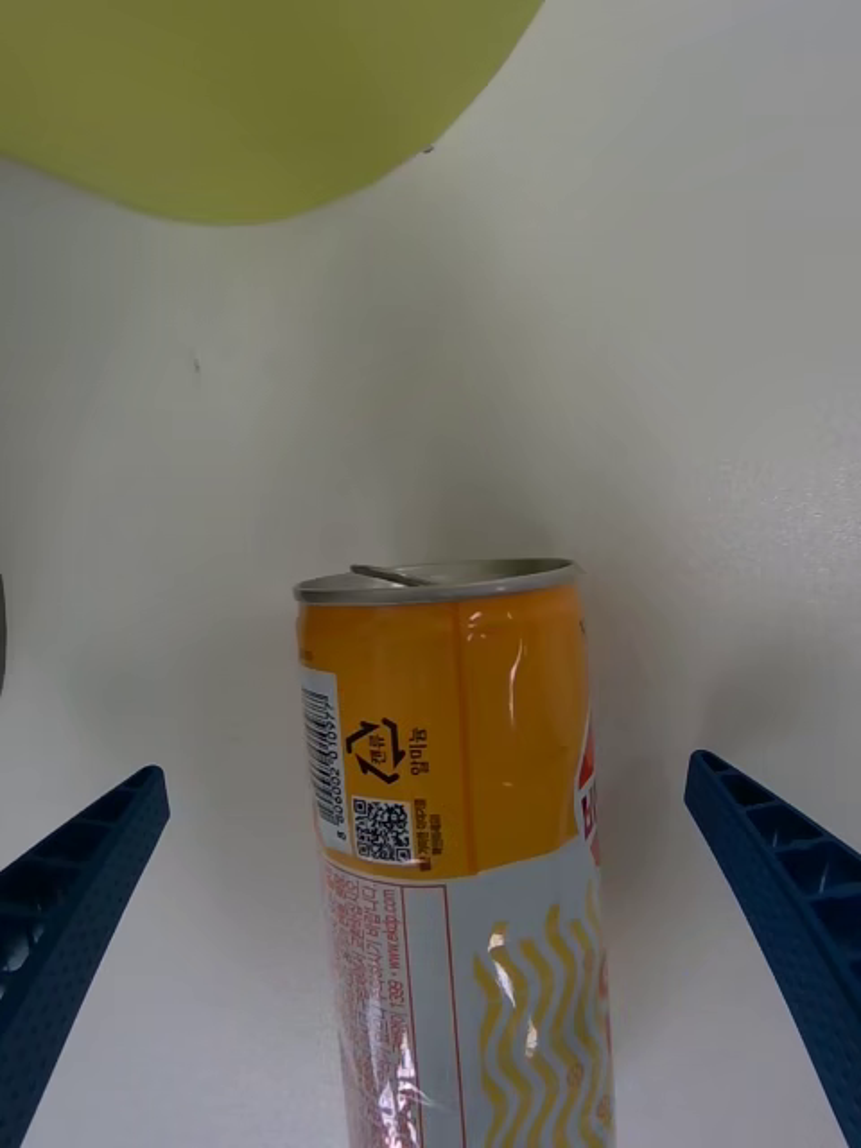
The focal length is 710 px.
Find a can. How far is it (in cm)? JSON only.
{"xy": [456, 808], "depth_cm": 10.7}
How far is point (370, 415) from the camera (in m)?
0.16
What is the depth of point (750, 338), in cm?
13.5
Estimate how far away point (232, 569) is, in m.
0.17
